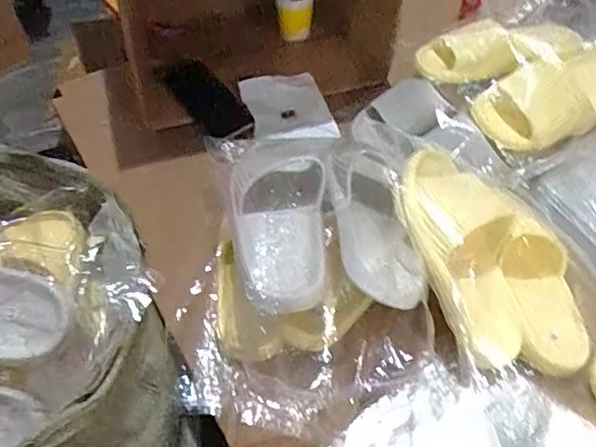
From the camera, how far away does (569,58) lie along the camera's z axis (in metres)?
0.801

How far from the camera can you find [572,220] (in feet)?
2.470

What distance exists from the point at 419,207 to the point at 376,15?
1.341 ft

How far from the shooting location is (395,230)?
59.1cm

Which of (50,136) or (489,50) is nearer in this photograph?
(489,50)

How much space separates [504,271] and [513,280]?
0.015m

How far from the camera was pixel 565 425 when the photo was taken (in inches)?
21.56

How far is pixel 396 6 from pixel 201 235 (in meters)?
0.461

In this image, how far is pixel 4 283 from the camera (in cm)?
53.2

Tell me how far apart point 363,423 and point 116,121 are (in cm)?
82.8

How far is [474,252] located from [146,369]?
1.199 feet

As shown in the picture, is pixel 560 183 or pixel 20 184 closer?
pixel 20 184

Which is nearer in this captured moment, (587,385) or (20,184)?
(587,385)

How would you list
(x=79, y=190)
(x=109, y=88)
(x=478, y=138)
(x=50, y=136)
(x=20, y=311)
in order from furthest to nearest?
(x=50, y=136)
(x=109, y=88)
(x=478, y=138)
(x=79, y=190)
(x=20, y=311)

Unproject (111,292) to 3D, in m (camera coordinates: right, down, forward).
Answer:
(-0.173, 0.064, 0.517)

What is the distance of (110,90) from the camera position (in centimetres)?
102.1

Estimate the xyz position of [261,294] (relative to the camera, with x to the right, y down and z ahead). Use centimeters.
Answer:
(-3.5, 6.7, 53.2)

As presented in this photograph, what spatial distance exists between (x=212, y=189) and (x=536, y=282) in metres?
0.410

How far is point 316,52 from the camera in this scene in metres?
0.936

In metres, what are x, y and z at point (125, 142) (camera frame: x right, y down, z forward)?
(-0.383, -0.179, 1.237)

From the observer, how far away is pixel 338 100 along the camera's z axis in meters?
0.960

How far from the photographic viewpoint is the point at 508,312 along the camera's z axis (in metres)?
0.625

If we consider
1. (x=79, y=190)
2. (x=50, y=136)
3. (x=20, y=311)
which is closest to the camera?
(x=20, y=311)
